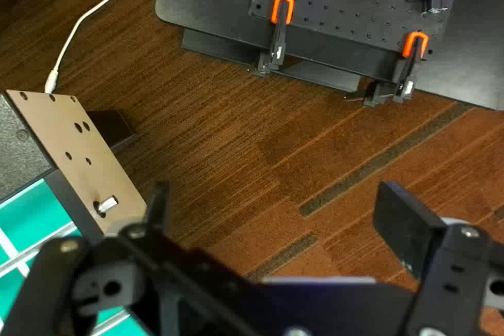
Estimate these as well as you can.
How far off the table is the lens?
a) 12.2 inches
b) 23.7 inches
b)
